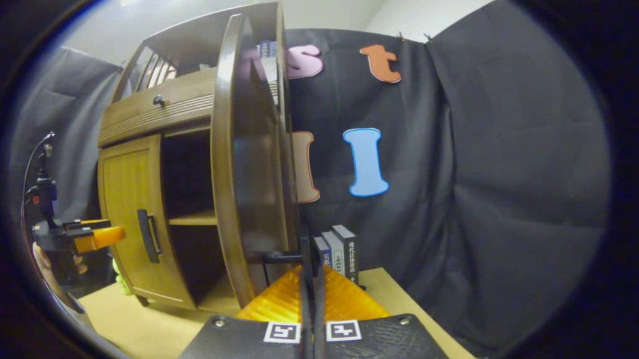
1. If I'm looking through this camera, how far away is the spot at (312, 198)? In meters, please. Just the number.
0.779
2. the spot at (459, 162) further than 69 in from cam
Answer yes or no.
No.
